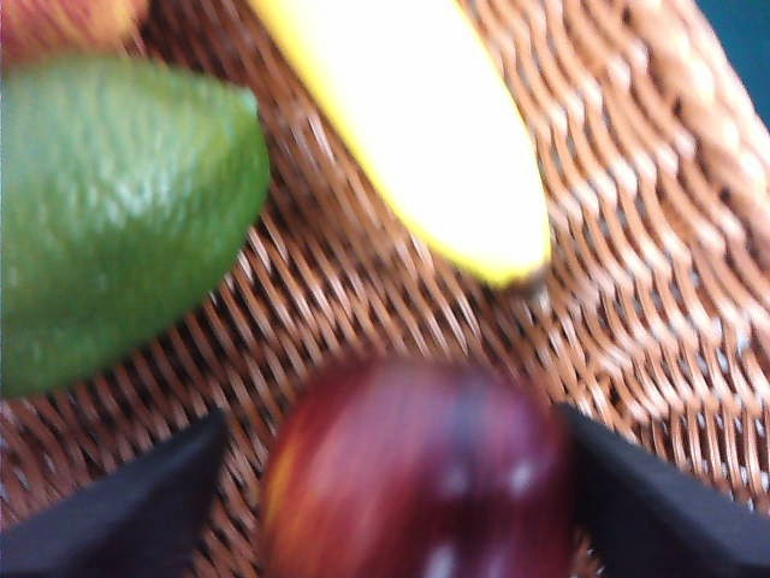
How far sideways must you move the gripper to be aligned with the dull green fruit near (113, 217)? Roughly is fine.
5 cm left
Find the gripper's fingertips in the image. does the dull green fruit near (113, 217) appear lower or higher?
higher
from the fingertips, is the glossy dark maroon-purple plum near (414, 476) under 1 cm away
nope
